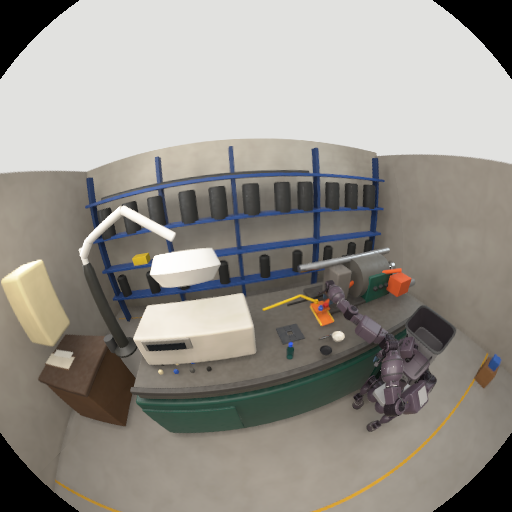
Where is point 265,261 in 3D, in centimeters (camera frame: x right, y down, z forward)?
(15.5, 9.0, 305.5)

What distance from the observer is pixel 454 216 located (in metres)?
1.839

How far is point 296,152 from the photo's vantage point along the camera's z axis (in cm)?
309.5

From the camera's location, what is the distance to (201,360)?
4.021 ft

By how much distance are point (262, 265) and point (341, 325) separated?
5.866 feet

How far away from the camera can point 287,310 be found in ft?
5.935

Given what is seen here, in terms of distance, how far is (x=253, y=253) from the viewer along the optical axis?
3621 millimetres

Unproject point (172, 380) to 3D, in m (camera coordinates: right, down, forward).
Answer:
(-0.609, 0.908, 1.062)

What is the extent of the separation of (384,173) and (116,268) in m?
5.735

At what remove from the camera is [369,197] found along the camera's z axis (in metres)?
3.063

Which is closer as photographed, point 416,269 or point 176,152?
point 176,152

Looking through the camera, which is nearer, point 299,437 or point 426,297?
point 299,437

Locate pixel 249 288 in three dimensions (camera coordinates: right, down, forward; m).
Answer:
(-0.136, 0.679, 3.875)

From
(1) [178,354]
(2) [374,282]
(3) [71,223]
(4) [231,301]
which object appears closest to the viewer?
(1) [178,354]

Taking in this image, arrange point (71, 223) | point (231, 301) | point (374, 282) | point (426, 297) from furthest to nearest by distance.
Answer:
1. point (426, 297)
2. point (71, 223)
3. point (374, 282)
4. point (231, 301)

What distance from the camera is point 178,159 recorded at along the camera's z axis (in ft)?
8.917

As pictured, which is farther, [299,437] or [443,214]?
[443,214]

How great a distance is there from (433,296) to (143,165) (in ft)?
19.466

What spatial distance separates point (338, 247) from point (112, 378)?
15.353ft

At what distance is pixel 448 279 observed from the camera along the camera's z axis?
2.086m

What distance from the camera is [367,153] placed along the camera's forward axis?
132.24 inches

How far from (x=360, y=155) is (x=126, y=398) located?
591.8cm

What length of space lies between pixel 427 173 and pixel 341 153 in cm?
185.5
